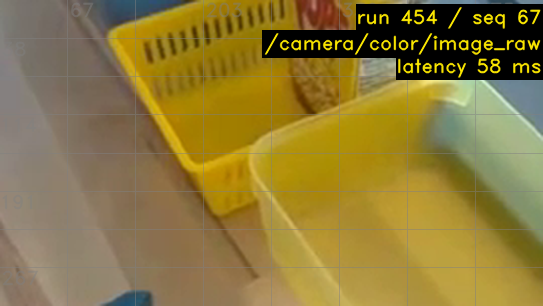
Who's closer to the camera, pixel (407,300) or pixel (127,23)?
pixel (407,300)

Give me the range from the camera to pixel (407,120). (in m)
0.34 m

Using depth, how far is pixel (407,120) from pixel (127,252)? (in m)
0.16 m

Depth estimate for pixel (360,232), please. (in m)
0.34 m

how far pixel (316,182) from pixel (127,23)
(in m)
0.15 m

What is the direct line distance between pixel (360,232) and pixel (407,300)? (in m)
0.04 m

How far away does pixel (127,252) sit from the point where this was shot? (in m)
0.33 m

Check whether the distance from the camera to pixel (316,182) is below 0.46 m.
yes

